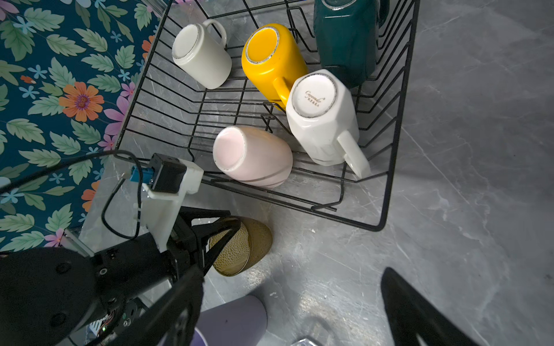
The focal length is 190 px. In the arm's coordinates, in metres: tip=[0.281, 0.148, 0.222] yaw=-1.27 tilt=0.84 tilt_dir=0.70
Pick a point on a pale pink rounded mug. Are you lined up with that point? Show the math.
Pale pink rounded mug: pixel (254, 161)
Spot straight below the gripper: (344, 248)
Error right in the picture ≈ -0.085 m
Error up in the picture ≈ 0.098 m
Picture right, in the arm's axes = (cos(yaw), sin(yaw)) = (cos(-1.27), sin(-1.27)) = (0.296, -0.955)
Picture up, in the arm's axes = (-sin(yaw), cos(yaw)) = (0.955, 0.296)
Move = error right · picture right + error up · picture up = -0.085 · (0.296, -0.955) + 0.098 · (0.955, 0.296) = (0.068, 0.110) m
Goal = tip + move = (0.281, 0.148) + (0.068, 0.110) = (0.349, 0.258) m
Distance to move = √(0.068² + 0.110²) = 0.129 m
Lined up (within 0.02 m)? 0.129 ≥ 0.02, so no
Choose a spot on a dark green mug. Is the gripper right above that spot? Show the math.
Dark green mug: pixel (344, 39)
Spot straight below the gripper: (344, 248)
Error right in the picture ≈ 0.031 m
Error up in the picture ≈ 0.220 m
Picture right, in the arm's axes = (cos(yaw), sin(yaw)) = (cos(-1.27), sin(-1.27)) = (0.296, -0.955)
Picture up, in the arm's axes = (-sin(yaw), cos(yaw)) = (0.955, 0.296)
Move = error right · picture right + error up · picture up = 0.031 · (0.296, -0.955) + 0.220 · (0.955, 0.296) = (0.219, 0.036) m
Goal = tip + move = (0.281, 0.148) + (0.219, 0.036) = (0.500, 0.184) m
Distance to move = √(0.219² + 0.036²) = 0.222 m
Lined up (within 0.02 m)? 0.222 ≥ 0.02, so no
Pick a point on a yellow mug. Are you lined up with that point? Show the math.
Yellow mug: pixel (270, 59)
Spot straight below the gripper: (344, 248)
Error right in the picture ≈ -0.058 m
Error up in the picture ≈ 0.215 m
Picture right, in the arm's axes = (cos(yaw), sin(yaw)) = (cos(-1.27), sin(-1.27)) = (0.296, -0.955)
Picture up, in the arm's axes = (-sin(yaw), cos(yaw)) = (0.955, 0.296)
Move = error right · picture right + error up · picture up = -0.058 · (0.296, -0.955) + 0.215 · (0.955, 0.296) = (0.188, 0.119) m
Goal = tip + move = (0.281, 0.148) + (0.188, 0.119) = (0.469, 0.267) m
Distance to move = √(0.188² + 0.119²) = 0.222 m
Lined up (within 0.02 m)? 0.222 ≥ 0.02, so no
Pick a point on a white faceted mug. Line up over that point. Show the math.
White faceted mug: pixel (323, 125)
Spot straight below the gripper: (344, 248)
Error right in the picture ≈ 0.006 m (as if seen from straight overhead; perspective puts the point's pixel left of the landing spot)
Error up in the picture ≈ 0.114 m
Picture right, in the arm's axes = (cos(yaw), sin(yaw)) = (cos(-1.27), sin(-1.27)) = (0.296, -0.955)
Picture up, in the arm's axes = (-sin(yaw), cos(yaw)) = (0.955, 0.296)
Move = error right · picture right + error up · picture up = 0.006 · (0.296, -0.955) + 0.114 · (0.955, 0.296) = (0.111, 0.028) m
Goal = tip + move = (0.281, 0.148) + (0.111, 0.028) = (0.392, 0.176) m
Distance to move = √(0.111² + 0.028²) = 0.114 m
Lined up before moving (within 0.02 m)? 0.114 ≥ 0.02, so no
